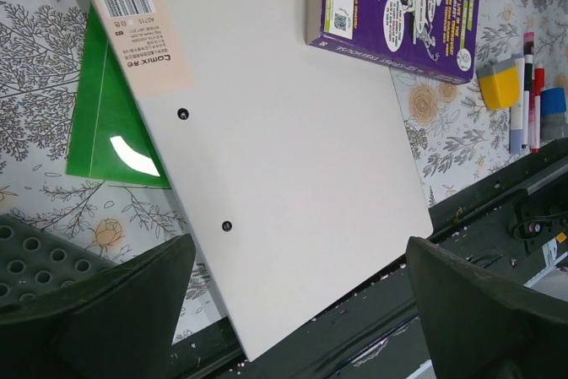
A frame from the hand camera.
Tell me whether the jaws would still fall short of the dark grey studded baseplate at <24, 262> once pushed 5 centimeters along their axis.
no
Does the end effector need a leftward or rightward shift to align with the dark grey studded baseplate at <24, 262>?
The dark grey studded baseplate at <24, 262>? left.
